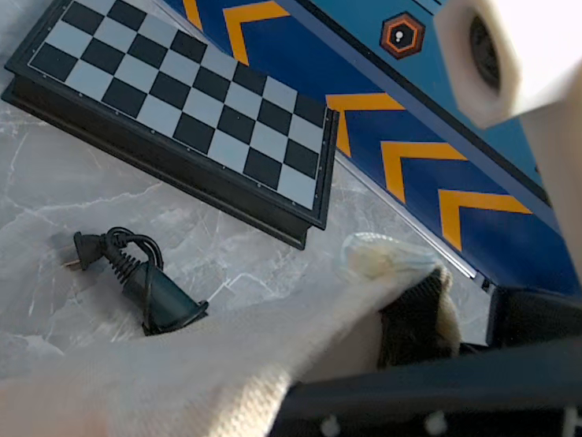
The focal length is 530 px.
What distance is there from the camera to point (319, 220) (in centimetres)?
50.9

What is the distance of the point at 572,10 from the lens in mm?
125

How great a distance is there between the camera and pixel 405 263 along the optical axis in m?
0.150

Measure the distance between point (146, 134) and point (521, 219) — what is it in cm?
43.3

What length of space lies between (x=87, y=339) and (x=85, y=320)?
0.014 m

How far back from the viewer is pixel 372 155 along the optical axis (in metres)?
0.705

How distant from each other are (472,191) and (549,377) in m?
0.617

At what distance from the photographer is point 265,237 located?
20.39 inches

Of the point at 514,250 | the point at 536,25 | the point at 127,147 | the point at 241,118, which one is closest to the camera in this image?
the point at 536,25

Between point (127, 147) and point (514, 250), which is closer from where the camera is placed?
point (127, 147)

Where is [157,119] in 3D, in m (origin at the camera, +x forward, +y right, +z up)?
(0.471, -0.124, 0.085)

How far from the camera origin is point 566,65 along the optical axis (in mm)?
126

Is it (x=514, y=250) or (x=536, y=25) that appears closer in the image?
(x=536, y=25)

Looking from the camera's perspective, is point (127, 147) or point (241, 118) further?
point (241, 118)

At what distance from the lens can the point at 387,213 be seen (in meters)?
0.629

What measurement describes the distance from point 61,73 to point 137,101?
2.85 inches

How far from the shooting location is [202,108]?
19.98 inches

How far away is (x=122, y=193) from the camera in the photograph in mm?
456

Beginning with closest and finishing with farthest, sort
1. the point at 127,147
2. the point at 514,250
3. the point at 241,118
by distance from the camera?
the point at 127,147 → the point at 241,118 → the point at 514,250

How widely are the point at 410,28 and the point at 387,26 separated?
23mm

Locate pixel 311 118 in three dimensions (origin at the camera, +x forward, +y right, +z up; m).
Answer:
(0.582, 0.014, 0.098)

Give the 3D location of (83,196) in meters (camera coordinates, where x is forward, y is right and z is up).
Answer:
(0.433, -0.181, 0.019)

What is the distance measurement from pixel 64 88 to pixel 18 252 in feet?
0.477
